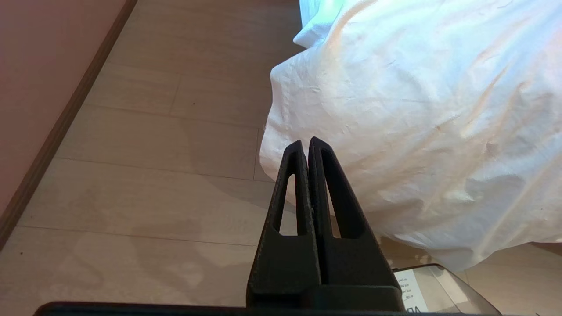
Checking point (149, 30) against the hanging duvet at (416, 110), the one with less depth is the hanging duvet at (416, 110).
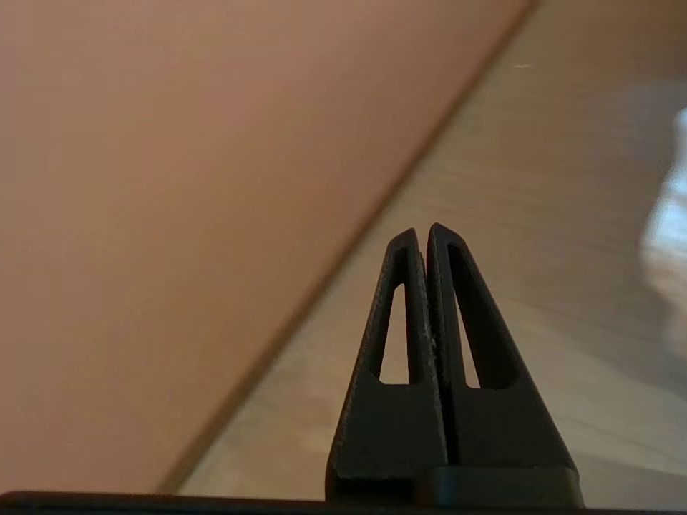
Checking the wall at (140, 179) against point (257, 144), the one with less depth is the wall at (140, 179).
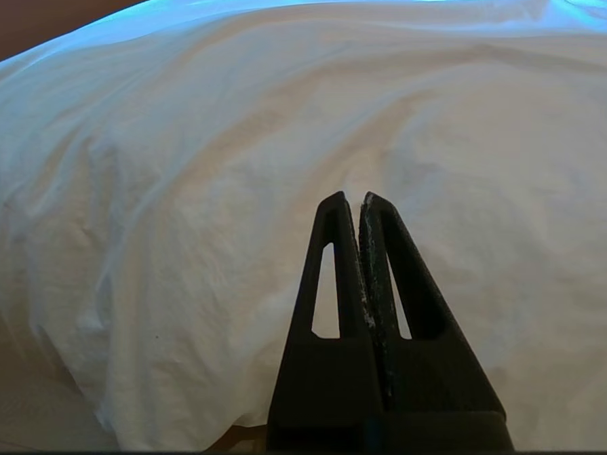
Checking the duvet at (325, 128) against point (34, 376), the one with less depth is the duvet at (325, 128).
